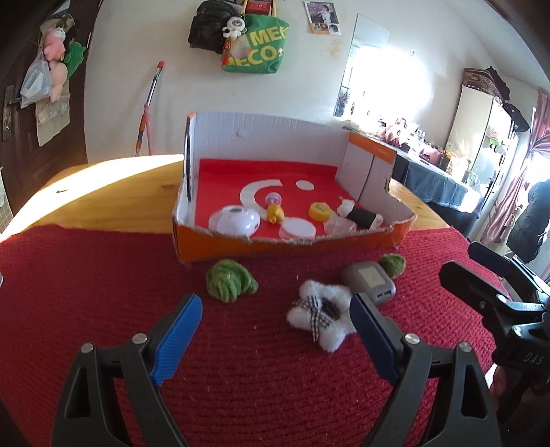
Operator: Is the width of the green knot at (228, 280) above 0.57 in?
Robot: yes
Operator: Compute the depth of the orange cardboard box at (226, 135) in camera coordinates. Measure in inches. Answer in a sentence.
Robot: The orange cardboard box at (226, 135) is at a depth of 12.1 in.
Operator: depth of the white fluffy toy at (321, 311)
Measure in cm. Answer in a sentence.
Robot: In camera coordinates, the white fluffy toy at (321, 311) has a depth of 15.4 cm.
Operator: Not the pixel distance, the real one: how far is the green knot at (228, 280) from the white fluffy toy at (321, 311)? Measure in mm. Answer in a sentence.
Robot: Measured in 3D, the distance from the green knot at (228, 280) to the white fluffy toy at (321, 311) is 75 mm.
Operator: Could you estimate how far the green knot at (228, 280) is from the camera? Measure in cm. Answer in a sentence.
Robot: The camera is separated from the green knot at (228, 280) by 14.9 cm.
